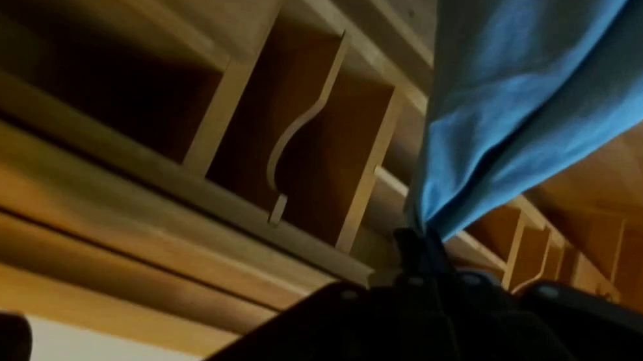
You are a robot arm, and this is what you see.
true distance the surface at [266, 198] to the surface at [208, 62] (m) = 0.098
the surface at [266, 198] depth from viewpoint (m) = 0.336
the surface at [329, 200] depth estimate (m) = 0.409
